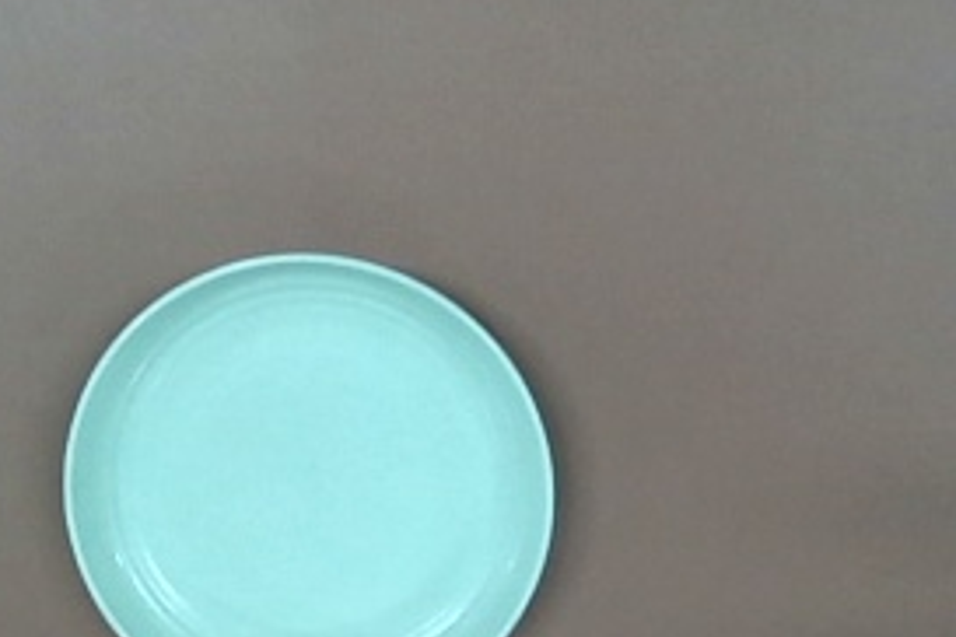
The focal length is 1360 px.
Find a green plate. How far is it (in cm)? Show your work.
Pixel: (309, 491)
Edges: (64, 491), (555, 491)
Apparent size = 555 - 64 = 491 px
Actual size: about 20.1 cm
Distance from the camera = focal length * actual size / apparent size = 1360 * 20.1 / 491 = 55.7 cm
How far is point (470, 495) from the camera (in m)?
0.568
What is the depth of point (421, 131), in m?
0.543
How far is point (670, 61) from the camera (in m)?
0.534
